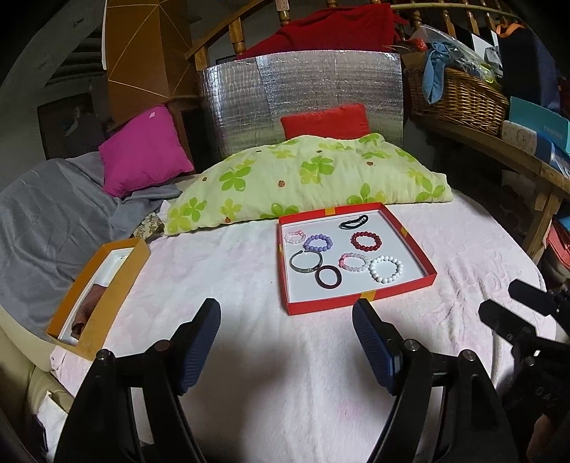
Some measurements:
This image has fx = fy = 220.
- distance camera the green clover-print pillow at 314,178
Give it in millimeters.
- approx. 556 mm
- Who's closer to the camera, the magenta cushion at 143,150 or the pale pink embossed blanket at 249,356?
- the pale pink embossed blanket
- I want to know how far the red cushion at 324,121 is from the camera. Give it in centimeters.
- approx. 88.7 cm
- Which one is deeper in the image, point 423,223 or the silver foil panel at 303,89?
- the silver foil panel at 303,89
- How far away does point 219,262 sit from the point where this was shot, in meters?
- approx. 0.463 m
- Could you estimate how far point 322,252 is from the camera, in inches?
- approx. 17.1 in
